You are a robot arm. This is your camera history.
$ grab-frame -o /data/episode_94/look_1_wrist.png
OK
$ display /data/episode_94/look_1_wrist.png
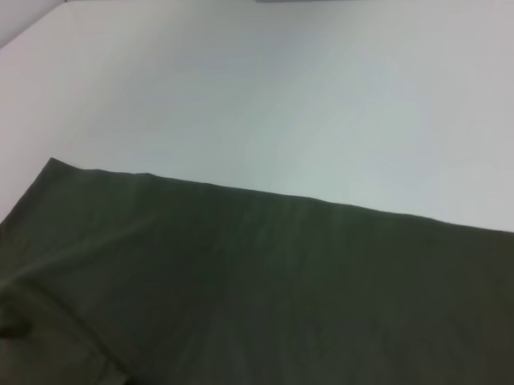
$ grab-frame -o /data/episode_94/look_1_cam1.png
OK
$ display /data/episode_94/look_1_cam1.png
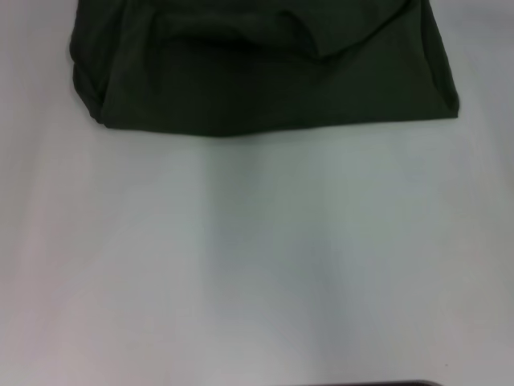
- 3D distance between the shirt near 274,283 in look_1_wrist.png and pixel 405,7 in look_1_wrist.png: 52 centimetres
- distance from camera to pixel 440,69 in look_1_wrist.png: 62 centimetres
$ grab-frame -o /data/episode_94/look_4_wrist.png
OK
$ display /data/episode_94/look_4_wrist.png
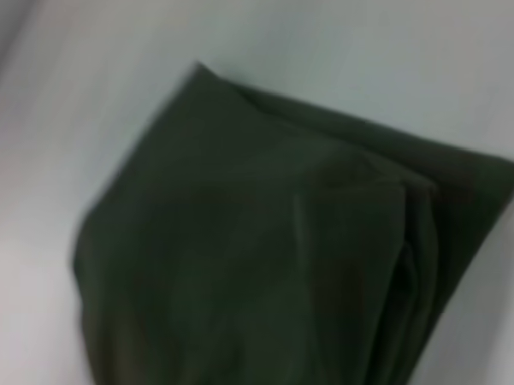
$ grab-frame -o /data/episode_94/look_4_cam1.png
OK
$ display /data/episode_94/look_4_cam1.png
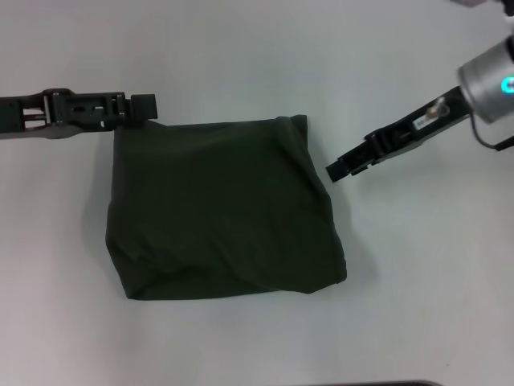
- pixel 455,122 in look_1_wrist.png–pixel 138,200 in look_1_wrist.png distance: 34 centimetres
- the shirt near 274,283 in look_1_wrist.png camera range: 43 centimetres
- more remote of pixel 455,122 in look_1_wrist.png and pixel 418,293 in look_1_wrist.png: pixel 455,122 in look_1_wrist.png
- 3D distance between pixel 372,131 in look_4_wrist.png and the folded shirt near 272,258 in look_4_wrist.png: 9 centimetres
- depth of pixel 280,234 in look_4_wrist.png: 30 centimetres
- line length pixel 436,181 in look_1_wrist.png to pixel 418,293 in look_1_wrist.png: 13 centimetres
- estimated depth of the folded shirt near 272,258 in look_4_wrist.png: 29 centimetres
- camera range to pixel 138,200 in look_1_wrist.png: 54 centimetres
